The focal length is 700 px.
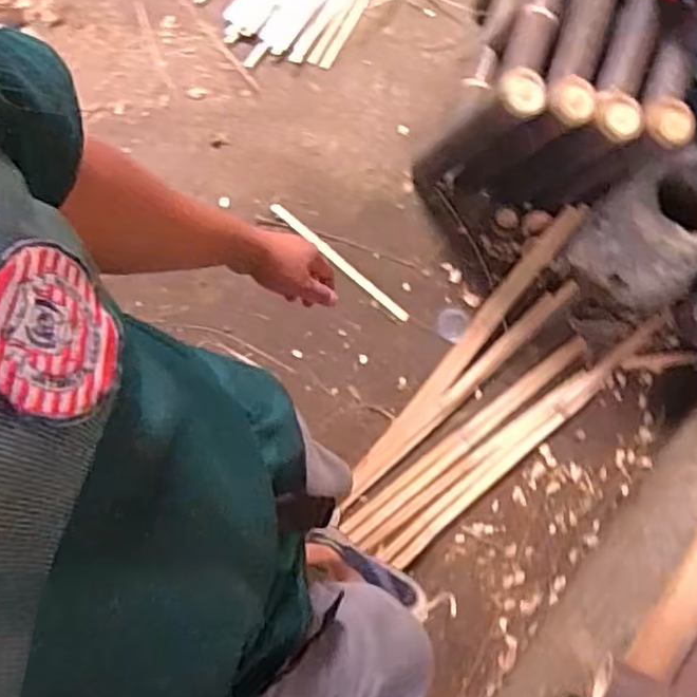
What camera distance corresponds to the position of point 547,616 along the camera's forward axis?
1.39m

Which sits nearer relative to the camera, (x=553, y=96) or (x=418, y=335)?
(x=553, y=96)

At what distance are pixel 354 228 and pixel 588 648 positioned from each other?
0.96 meters

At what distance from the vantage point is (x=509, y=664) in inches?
54.93

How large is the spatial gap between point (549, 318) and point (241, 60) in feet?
3.01

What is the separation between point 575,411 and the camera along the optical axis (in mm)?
1487

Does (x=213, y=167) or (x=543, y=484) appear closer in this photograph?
(x=543, y=484)

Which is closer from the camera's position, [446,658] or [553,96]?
[553,96]

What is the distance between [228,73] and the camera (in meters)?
1.61

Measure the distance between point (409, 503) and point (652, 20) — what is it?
1.04 meters

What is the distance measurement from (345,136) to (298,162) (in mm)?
123

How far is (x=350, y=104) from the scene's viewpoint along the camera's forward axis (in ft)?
5.25

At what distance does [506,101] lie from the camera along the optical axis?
3.634 feet

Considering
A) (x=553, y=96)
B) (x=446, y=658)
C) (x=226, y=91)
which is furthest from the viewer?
(x=226, y=91)

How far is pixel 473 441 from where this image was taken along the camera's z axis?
149.3cm

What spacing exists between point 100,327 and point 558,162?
1.30m

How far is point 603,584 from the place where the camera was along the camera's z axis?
1300mm

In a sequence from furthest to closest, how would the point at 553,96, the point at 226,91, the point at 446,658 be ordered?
the point at 226,91 > the point at 446,658 > the point at 553,96

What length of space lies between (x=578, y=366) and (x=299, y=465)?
40.33 inches

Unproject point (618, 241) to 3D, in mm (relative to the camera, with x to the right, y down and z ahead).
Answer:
(531, -210, 1310)

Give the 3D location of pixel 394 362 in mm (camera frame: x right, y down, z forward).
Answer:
(105, 28, 1523)

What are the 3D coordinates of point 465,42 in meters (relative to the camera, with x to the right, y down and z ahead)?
(0.283, -0.738, 1.610)

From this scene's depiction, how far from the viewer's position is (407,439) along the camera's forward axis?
1.50 meters
